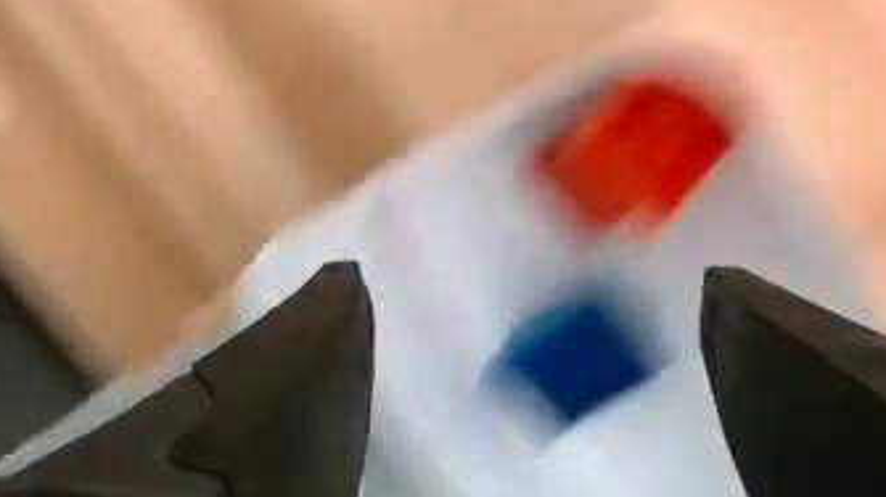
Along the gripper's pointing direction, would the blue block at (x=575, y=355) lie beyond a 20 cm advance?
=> No
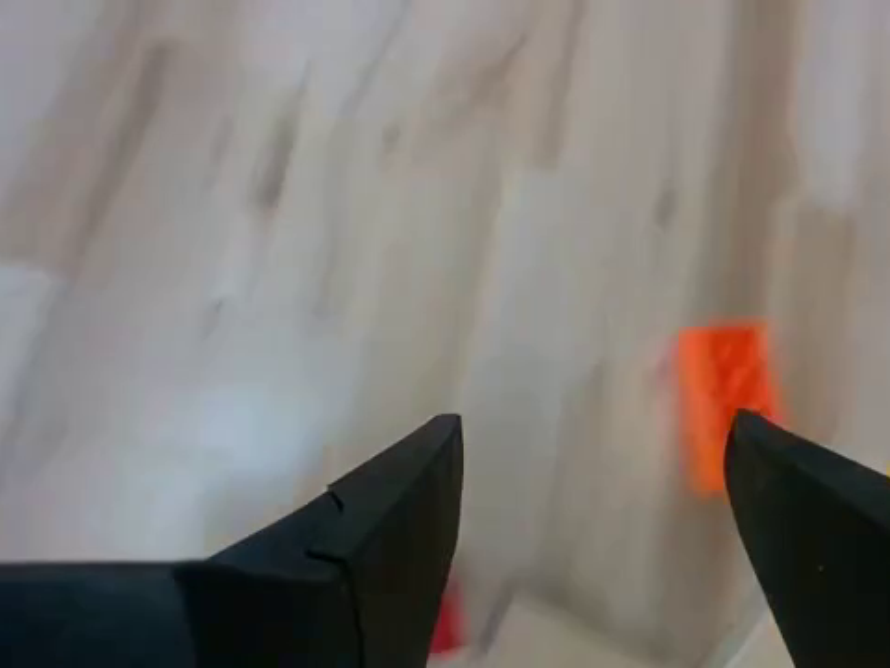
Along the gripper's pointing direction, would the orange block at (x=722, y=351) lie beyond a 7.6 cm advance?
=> Yes
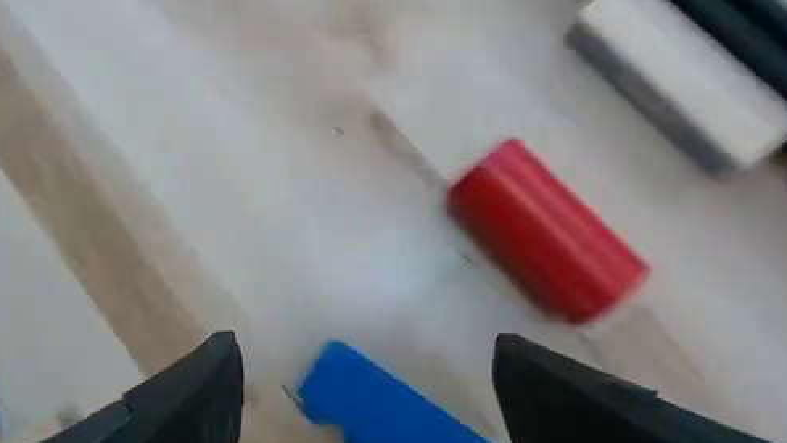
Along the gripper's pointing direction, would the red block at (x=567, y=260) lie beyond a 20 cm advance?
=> No
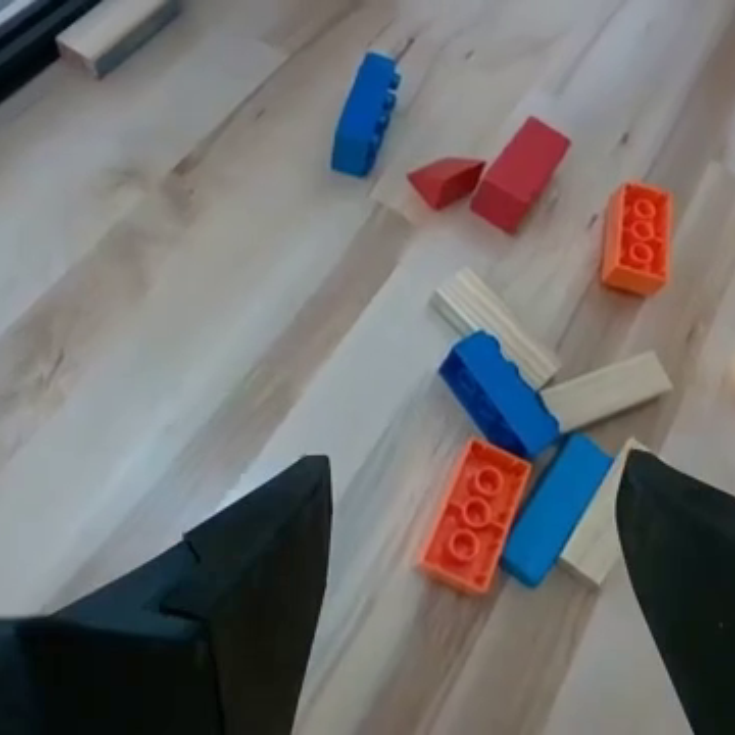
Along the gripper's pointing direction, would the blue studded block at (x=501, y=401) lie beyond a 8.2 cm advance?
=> Yes
